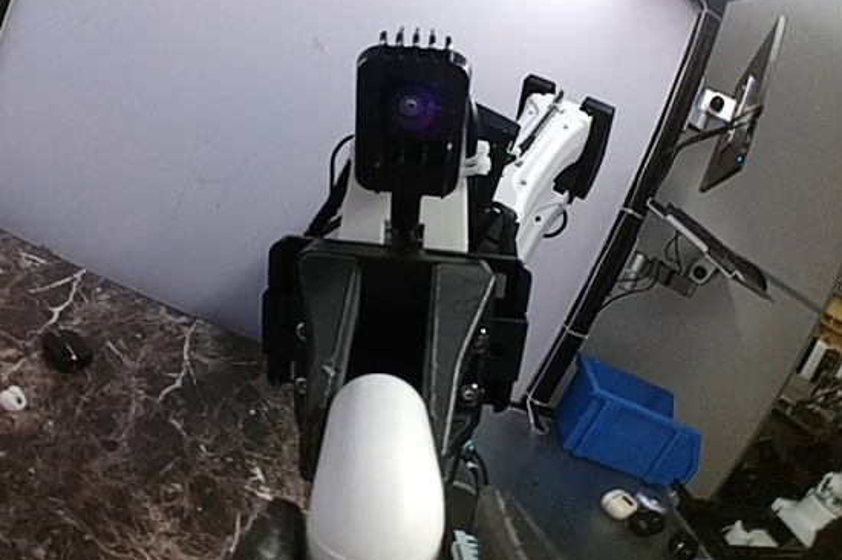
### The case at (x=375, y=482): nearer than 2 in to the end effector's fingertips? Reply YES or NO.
YES.

